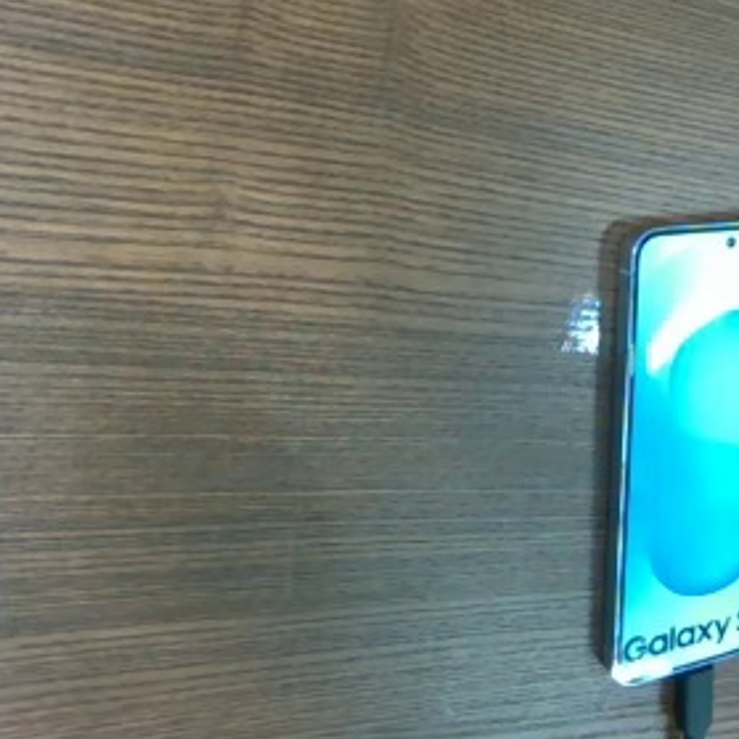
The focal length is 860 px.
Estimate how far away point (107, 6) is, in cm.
18.7
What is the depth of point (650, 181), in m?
0.252
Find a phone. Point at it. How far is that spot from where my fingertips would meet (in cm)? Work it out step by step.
Where the fingertips would meet: pixel (410, 574), depth ≈ 9.5 cm
Phone: pixel (716, 308), depth ≈ 25.8 cm
Forward = object depth - fingertip depth = 25.8 - 9.5 = 16.3 cm
Right of the fingertips ≈ 9.0 cm
Down from the fingertips ≈ -2.2 cm
Total distance = sqrt(forward^2 + right^2 + down^2) = sqrt(16.3^2 + 9.0^2 + (-2.2)^2) = 18.7 cm
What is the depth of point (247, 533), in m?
0.219
